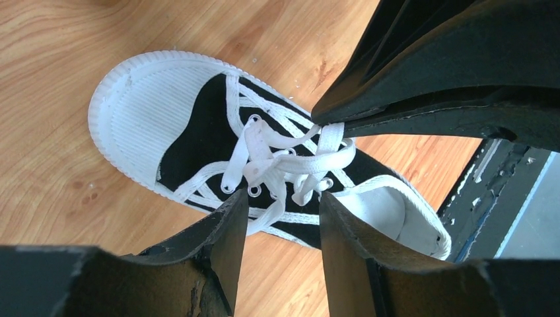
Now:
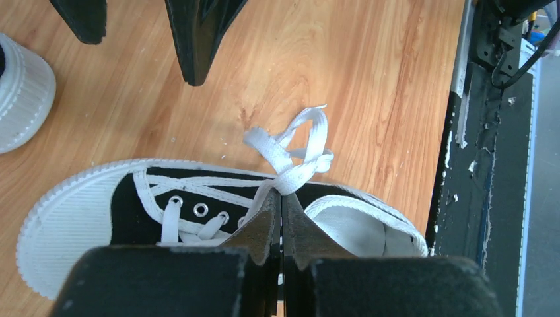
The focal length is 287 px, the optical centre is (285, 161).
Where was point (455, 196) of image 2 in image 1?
[452, 220]
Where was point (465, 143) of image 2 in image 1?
[479, 179]
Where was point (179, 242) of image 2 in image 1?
[249, 162]
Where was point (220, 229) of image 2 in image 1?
[287, 162]
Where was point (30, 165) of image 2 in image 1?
[117, 21]
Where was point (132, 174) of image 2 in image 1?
[225, 75]
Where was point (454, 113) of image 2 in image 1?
[483, 150]
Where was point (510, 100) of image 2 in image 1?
[530, 159]
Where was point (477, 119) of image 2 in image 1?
[497, 164]
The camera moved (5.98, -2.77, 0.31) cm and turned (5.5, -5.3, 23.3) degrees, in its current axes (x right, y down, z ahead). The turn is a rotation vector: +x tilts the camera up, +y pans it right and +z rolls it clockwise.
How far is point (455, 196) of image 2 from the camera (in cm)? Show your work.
Match in image 1: (452, 220)
Lens distortion: small
With the camera's turn undone = (452, 220) rotated by (-5.5, 5.3, -23.3) degrees = (508, 170)
Shift in x = 508 - 455 = 53 px
Pixels from centre = 508 - 285 = 223 px
Depth = (focal length * move right - pixels from centre * move ahead) / shift = (287 * 5.98 - 223 * 0.31) / 53 = (1716.26 - 69.13) / 53 = 1647.13 / 53 = 31.1 cm
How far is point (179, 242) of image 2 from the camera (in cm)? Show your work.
Match in image 1: (249, 162)
Lens distortion: small
With the camera's turn undone = (249, 162) rotated by (-5.5, 5.3, -23.3) degrees = (284, 198)
Shift in x = 284 - 179 = 105 px
Pixels from centre = 284 - 285 = -1 px
Depth = (focal length * move right - pixels from centre * move ahead) / shift = (287 * 5.98 - (-1) * 0.31) / 105 = (1716.26 - (-0.31)) / 105 = 1716.57 / 105 = 16.3 cm
